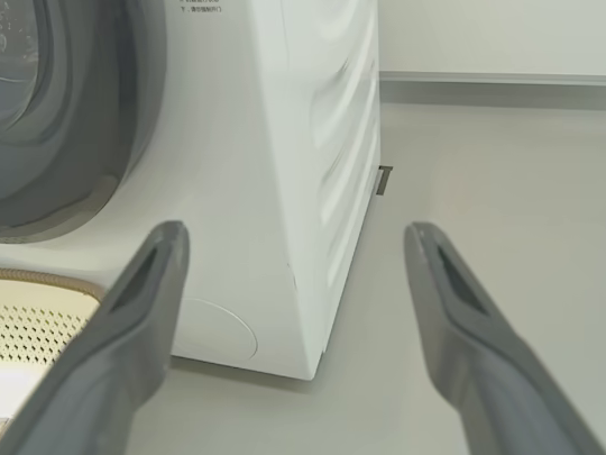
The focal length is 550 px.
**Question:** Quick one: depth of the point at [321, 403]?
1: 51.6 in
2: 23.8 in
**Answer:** 2

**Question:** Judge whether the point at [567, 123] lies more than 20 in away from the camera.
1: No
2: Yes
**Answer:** 2

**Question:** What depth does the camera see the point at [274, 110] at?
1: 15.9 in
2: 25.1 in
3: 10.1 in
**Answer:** 1

